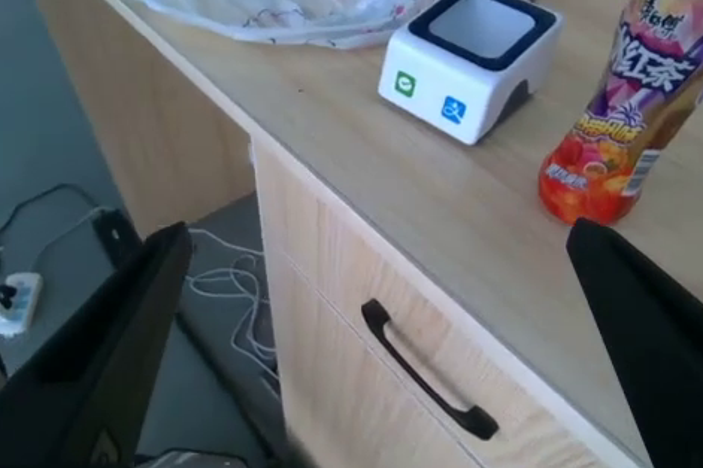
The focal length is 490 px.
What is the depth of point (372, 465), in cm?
64.8
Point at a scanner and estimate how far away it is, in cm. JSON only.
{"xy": [470, 63], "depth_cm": 34.3}
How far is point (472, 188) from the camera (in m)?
0.36
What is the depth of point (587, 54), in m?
0.47
